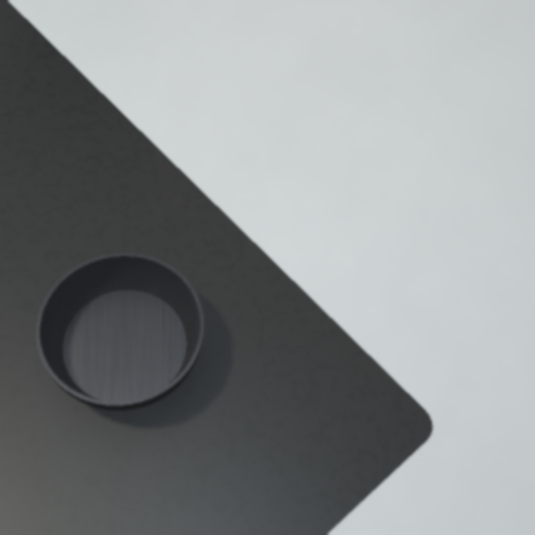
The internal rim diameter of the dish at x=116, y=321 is 6 cm.
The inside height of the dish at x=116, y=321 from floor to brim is 2 cm.
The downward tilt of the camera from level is 60 degrees.
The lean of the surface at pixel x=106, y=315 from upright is 90 degrees.
